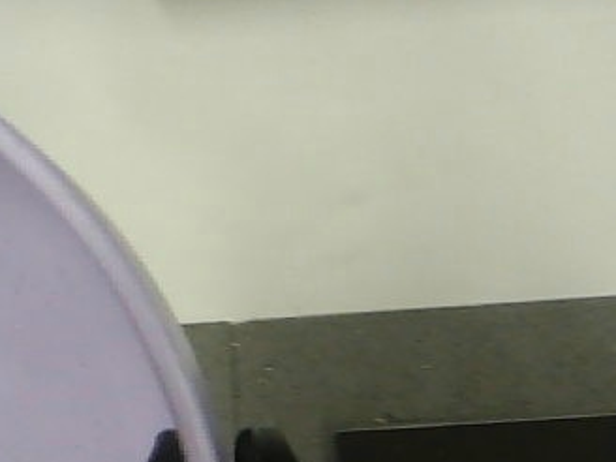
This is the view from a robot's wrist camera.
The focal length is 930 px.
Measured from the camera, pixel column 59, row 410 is 143 millimeters away.
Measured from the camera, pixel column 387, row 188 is 605 millimeters away.
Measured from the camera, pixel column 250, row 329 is 646 millimeters away.
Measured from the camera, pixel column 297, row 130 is 571 millimeters away.
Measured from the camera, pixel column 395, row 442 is 564 millimeters away.
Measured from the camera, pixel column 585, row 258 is 654 millimeters away.
